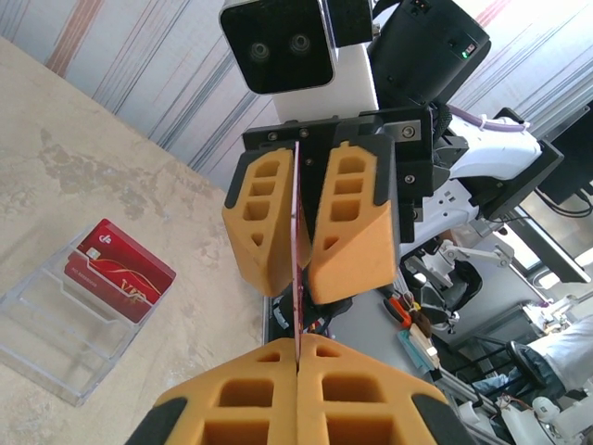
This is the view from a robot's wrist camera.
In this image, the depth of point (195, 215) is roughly 61.1 centimetres.
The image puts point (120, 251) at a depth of 35.2 centimetres.
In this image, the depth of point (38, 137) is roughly 47.3 centimetres.
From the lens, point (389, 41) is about 21.7 centimetres away.
